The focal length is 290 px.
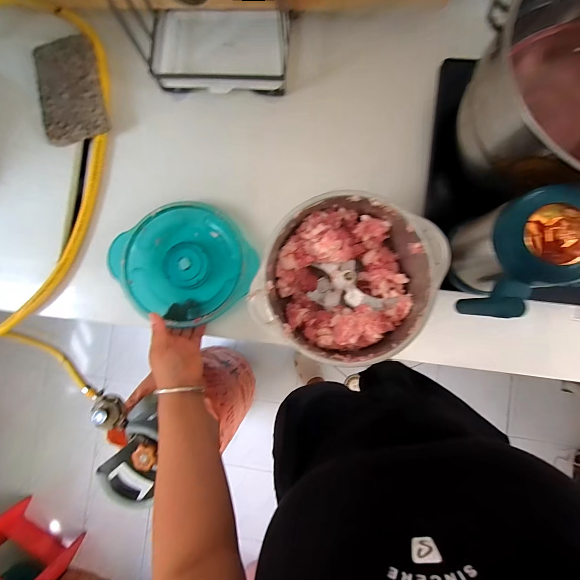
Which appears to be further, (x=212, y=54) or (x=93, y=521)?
(x=93, y=521)

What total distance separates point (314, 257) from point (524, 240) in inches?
8.99

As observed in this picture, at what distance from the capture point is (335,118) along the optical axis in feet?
1.798

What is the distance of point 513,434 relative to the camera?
1.205 meters

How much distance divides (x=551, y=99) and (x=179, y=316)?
64.6 centimetres

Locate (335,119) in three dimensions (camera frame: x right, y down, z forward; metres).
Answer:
(0.087, -0.326, 0.549)

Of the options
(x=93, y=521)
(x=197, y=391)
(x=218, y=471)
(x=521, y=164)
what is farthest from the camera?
(x=93, y=521)

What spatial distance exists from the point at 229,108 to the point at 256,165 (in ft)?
0.369

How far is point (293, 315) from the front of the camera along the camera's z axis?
41.9 cm

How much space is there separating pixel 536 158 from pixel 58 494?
82.14 inches

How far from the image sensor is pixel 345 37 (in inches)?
19.47

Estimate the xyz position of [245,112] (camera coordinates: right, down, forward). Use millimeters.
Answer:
(-83, -333, 538)

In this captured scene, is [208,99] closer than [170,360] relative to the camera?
No

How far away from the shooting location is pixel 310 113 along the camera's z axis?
0.545 meters

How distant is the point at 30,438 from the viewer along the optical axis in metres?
1.379

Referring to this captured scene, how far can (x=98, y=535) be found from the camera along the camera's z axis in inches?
55.26

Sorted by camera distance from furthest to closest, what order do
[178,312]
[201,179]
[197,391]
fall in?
[201,179] → [178,312] → [197,391]

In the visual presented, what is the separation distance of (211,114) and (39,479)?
1850 mm

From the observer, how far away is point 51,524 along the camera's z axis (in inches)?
53.19

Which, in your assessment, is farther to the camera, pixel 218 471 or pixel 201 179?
pixel 201 179

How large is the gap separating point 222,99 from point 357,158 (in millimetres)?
278

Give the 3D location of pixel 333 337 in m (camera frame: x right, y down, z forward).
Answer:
(0.057, 0.062, 0.375)

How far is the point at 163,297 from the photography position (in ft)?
1.638
